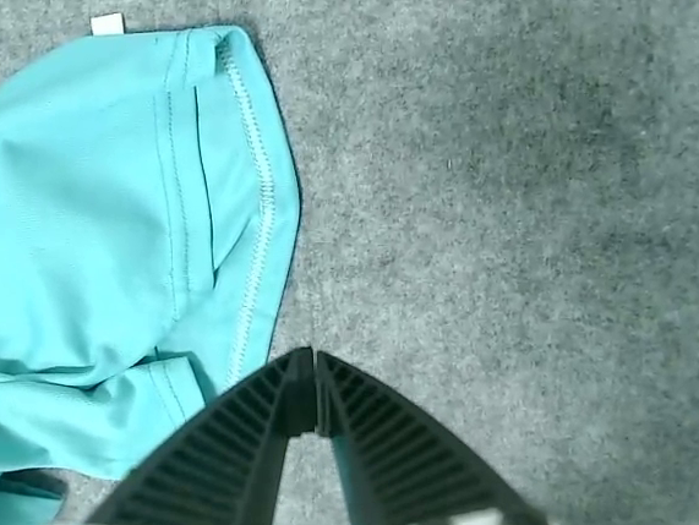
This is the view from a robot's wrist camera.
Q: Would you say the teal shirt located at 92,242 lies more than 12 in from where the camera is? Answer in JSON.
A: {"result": false}
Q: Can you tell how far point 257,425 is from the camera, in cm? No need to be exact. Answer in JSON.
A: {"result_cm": 11}
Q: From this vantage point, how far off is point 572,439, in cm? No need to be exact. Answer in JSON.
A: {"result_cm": 24}
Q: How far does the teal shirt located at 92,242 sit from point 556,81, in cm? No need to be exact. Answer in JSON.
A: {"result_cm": 18}
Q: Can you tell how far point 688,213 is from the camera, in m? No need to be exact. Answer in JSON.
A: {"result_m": 0.21}
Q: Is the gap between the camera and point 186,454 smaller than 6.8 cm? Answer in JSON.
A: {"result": false}
